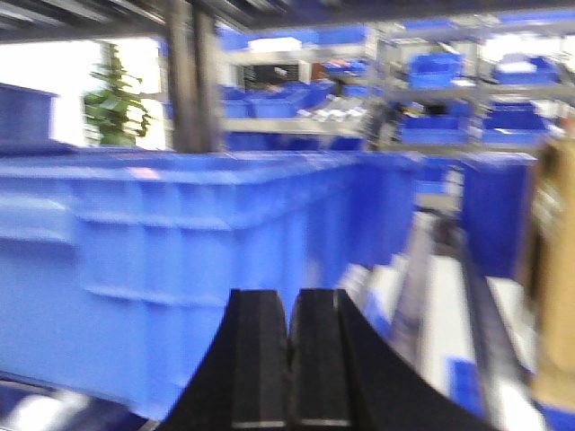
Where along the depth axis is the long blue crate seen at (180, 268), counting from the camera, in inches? 9.9 in
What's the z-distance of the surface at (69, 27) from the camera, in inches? 42.5 in
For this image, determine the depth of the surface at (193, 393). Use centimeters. 7.5 cm
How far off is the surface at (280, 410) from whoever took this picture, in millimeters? 73 mm
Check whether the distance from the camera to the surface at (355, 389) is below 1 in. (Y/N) N
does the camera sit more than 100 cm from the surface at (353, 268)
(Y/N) N
